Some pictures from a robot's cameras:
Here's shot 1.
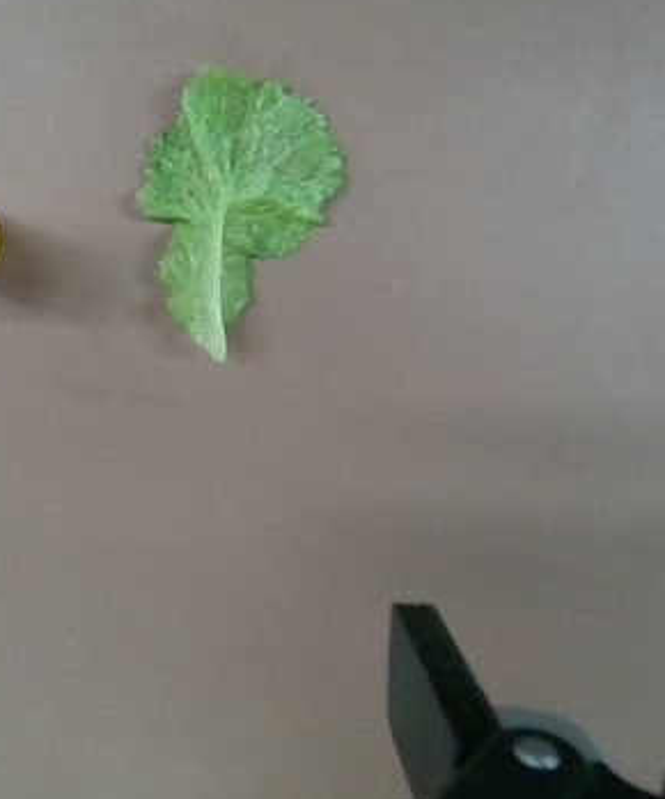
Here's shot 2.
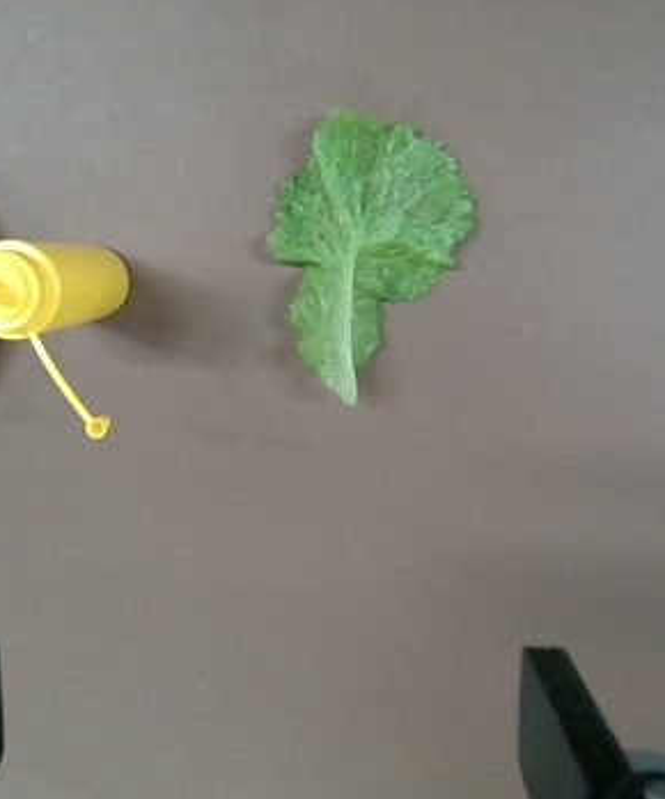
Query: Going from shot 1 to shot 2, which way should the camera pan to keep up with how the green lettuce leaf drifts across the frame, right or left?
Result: right
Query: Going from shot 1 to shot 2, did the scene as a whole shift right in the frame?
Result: yes
